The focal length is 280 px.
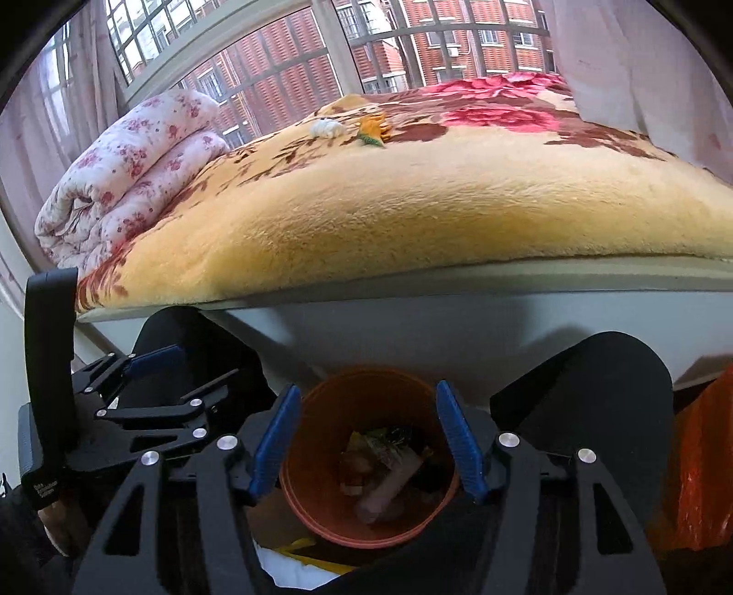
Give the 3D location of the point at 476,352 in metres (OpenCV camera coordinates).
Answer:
(0.124, 0.040, 0.311)

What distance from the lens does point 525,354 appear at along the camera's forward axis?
0.979 feet

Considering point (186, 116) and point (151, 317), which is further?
point (186, 116)

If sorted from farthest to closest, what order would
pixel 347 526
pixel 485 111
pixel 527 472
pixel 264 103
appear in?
pixel 264 103 → pixel 485 111 → pixel 347 526 → pixel 527 472

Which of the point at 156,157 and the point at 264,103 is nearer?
the point at 156,157

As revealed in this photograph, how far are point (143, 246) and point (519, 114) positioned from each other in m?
0.64

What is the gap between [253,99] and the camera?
28.39 inches

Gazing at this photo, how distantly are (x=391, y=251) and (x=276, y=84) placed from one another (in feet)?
3.16

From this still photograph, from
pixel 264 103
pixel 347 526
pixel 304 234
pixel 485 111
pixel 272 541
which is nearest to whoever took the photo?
pixel 304 234

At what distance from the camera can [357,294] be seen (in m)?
0.24

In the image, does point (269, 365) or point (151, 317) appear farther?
point (269, 365)

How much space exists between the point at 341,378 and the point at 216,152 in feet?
2.58

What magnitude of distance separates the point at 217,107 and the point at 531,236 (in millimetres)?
993

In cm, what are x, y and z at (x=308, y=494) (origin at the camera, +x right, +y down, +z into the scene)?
(-8.3, 24.1, 32.2)

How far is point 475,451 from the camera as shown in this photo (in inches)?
2.85

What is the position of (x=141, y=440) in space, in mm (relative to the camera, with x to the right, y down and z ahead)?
(-108, 58, 91)

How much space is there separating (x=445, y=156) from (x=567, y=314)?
18.6 centimetres

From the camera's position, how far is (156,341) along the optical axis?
0.788ft

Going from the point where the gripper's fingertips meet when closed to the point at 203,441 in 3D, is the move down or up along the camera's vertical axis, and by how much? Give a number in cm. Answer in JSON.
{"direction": "down", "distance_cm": 1.9}

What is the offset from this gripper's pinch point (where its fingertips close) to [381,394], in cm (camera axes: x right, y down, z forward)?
(1.7, 7.9, 28.3)

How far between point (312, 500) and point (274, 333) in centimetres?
23.5

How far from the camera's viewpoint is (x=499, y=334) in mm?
276

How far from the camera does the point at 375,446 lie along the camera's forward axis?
0.45 meters

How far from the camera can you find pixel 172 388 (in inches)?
8.54

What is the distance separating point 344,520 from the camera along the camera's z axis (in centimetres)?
32.9

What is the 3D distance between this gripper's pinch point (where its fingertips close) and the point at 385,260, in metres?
0.10

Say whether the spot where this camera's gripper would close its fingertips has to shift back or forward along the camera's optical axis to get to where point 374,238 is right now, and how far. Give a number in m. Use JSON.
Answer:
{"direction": "forward", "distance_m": 0.054}
